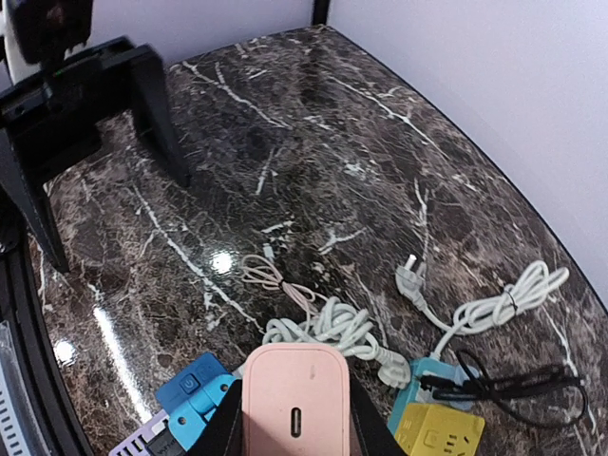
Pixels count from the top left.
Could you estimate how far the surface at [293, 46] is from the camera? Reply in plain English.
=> Maybe 60.7 cm.
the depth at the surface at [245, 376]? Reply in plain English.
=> About 7.7 cm.
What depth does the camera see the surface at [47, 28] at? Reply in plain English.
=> The depth is 10.0 cm.
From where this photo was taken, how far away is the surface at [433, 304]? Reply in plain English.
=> Around 36.1 cm.
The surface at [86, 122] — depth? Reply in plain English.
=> Looks like 16.7 cm.
